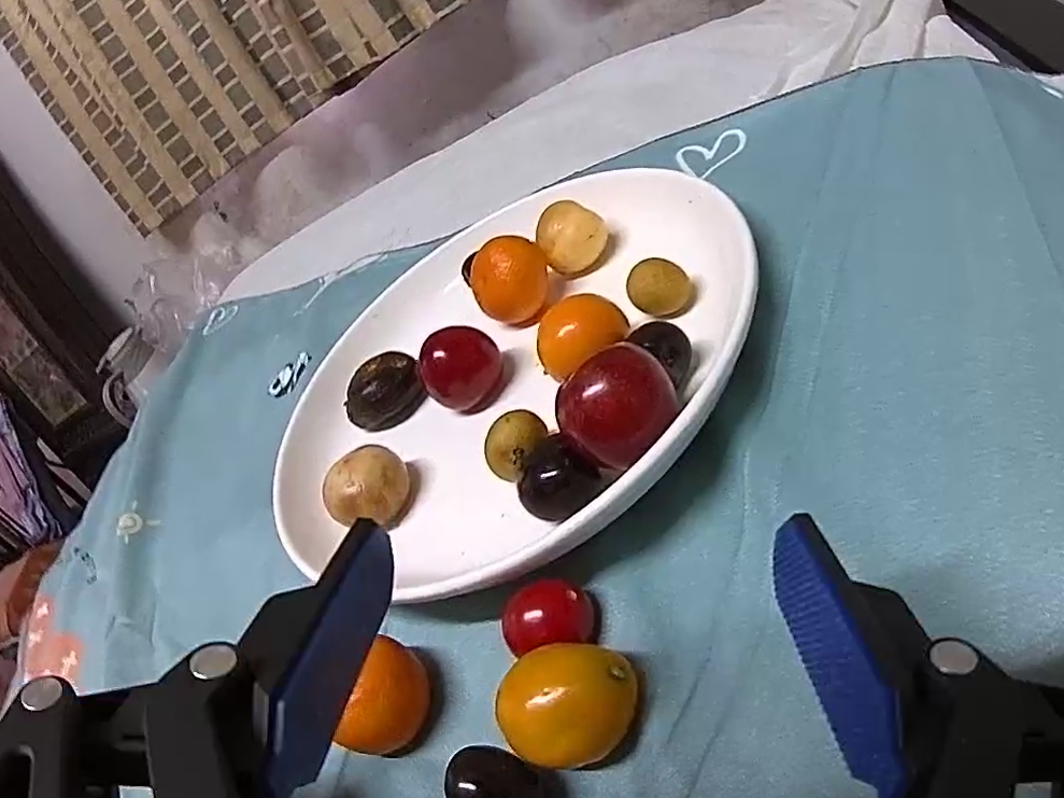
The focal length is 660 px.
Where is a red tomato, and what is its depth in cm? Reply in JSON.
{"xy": [549, 615], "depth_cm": 19.3}
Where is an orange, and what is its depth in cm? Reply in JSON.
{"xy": [382, 699], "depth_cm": 19.2}
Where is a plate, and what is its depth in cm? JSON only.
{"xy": [737, 301], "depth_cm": 23.4}
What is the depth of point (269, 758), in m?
0.061
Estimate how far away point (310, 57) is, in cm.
87.0
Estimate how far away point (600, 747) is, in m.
0.158
